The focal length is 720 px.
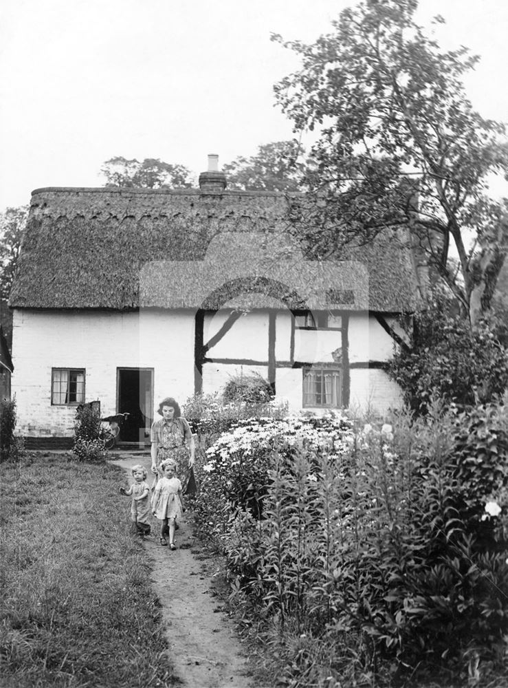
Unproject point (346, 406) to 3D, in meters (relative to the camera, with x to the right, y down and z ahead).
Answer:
(2.10, 1.42, 16.48)

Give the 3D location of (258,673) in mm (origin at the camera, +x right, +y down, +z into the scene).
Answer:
(29, 1995, 4383)

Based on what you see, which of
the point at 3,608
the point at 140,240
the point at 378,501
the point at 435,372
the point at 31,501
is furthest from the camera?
the point at 140,240

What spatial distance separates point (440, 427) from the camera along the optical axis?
4160 millimetres

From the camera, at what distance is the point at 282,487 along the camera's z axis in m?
5.23

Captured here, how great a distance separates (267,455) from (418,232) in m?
5.37

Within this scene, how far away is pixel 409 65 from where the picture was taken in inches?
366

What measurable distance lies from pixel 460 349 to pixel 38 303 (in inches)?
362

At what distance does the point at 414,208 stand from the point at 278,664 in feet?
23.4

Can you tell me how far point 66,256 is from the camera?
56.2 ft

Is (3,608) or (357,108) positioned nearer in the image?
(3,608)

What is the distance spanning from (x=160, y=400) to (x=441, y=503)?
12.6 m

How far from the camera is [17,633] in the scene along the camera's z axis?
177 inches

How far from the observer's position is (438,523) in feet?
13.4

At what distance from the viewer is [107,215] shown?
58.9 feet

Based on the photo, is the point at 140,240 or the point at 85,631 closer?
the point at 85,631

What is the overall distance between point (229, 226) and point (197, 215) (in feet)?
2.90

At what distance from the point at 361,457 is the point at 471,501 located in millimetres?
752

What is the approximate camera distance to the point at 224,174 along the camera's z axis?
1950 centimetres

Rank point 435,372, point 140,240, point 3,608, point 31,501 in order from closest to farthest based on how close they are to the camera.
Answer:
point 3,608
point 31,501
point 435,372
point 140,240

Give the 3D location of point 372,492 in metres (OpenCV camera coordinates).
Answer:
(0.69, 0.86, 4.18)

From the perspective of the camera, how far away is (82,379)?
16500 millimetres

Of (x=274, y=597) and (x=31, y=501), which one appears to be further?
(x=31, y=501)
